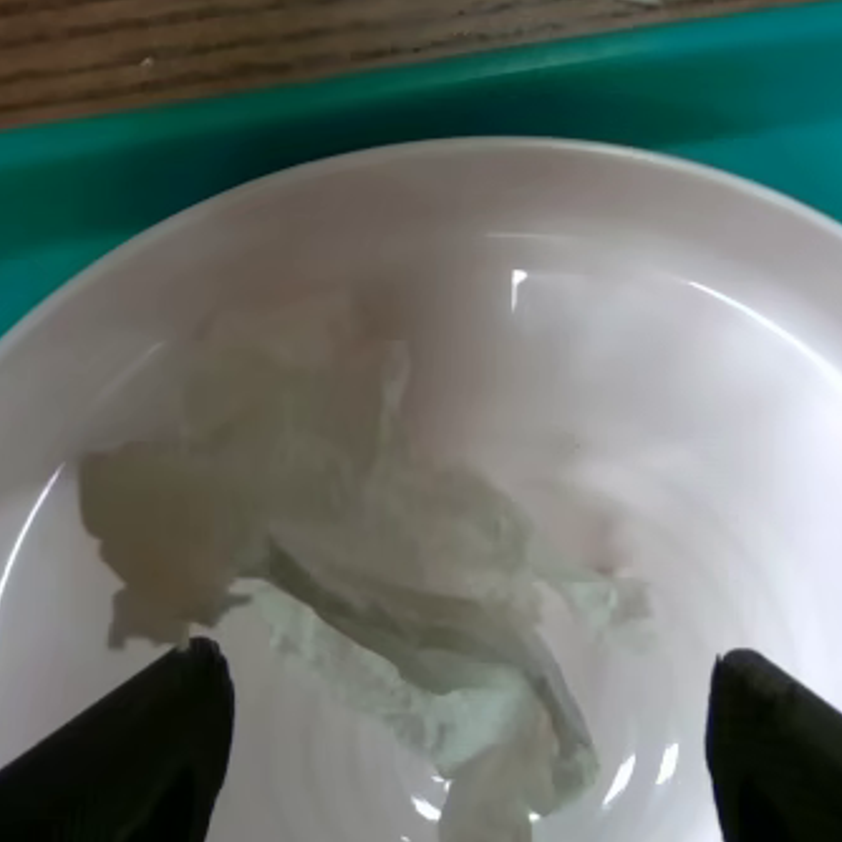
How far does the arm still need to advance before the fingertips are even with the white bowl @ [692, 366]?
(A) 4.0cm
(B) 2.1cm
(A)
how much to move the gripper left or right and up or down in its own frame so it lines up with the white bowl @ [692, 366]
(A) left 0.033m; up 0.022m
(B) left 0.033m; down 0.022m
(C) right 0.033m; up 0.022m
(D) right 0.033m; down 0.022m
(C)
